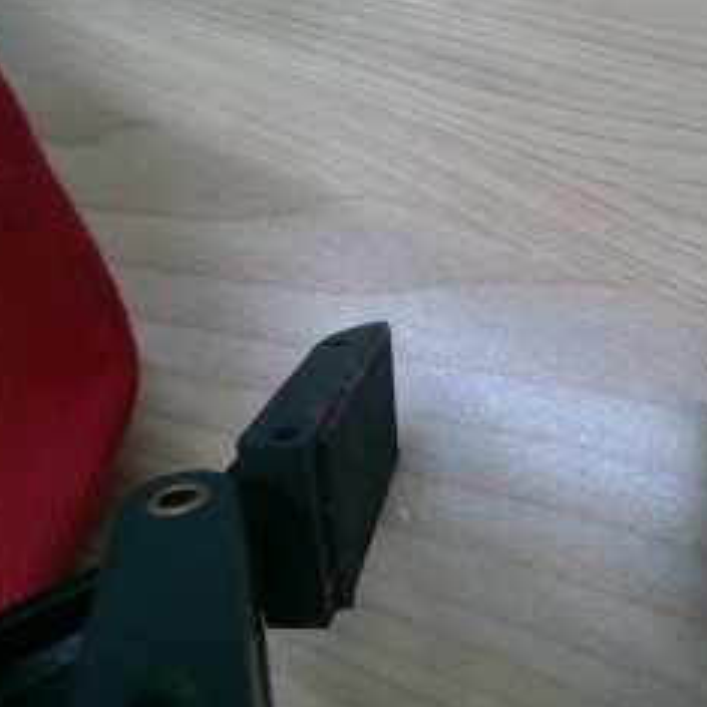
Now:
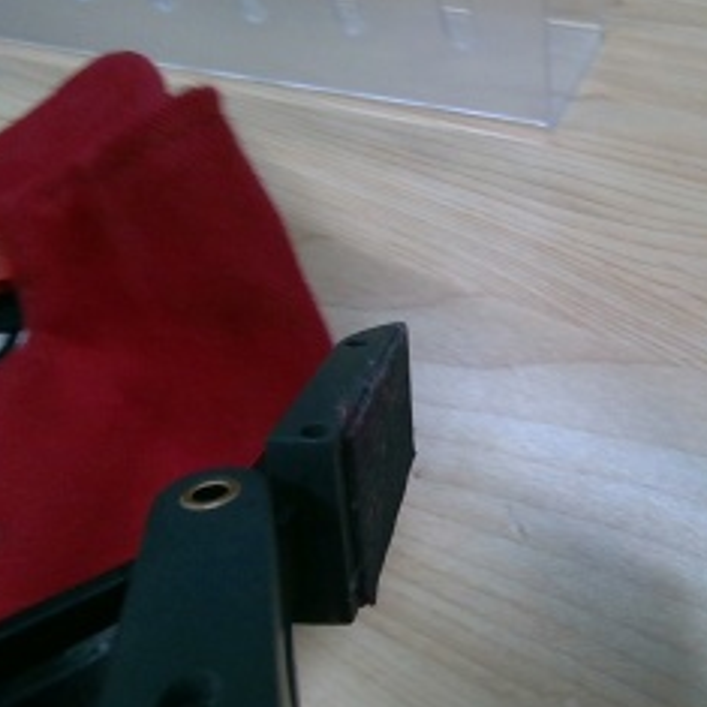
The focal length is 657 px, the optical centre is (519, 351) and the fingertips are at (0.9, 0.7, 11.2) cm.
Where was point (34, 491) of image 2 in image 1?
out of view
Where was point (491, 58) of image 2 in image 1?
out of view
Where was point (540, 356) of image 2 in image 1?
[439, 277]
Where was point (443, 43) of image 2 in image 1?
out of view
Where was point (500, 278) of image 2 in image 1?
[387, 175]
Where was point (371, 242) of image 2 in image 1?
[212, 129]
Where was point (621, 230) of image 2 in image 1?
[543, 113]
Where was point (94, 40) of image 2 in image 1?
out of view
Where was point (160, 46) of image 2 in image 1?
out of view
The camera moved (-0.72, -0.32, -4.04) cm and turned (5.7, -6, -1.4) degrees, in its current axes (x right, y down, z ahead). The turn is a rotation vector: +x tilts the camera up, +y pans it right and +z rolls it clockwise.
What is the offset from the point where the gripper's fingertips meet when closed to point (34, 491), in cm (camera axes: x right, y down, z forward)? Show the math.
In image 1: out of view, so can't triangulate
Depth by eye ≈ 14.3 cm
Right of the camera ≈ -10.7 cm
Down from the camera ≈ 3.1 cm
Offset = (right, down, depth) − fingertips = (-10.7, 3.1, 14.3) − (0.9, 0.7, 11.2) = (-11.6, 2.4, 3.1) cm
Would the fingertips close on that exact spot? no
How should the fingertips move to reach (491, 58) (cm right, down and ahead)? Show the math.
In image 1: out of view, so can't triangulate
Depth by eye ≈ 20.5 cm
Right of the camera = (x − centre x) × depth / focal length = (491 − 519) × 20.5 / 657 = -0.9 cm
Down from the camera = (y − centre y) × depth / focal length = (58 − 351) × 20.5 / 657 = -9.1 cm
Offset = (right, down, depth) − fingertips = (-0.9, -9.1, 20.5) − (0.9, 0.7, 11.2) = (-1.8, -9.8, 9.3) cm
Would the fingertips close on that exact spot? no
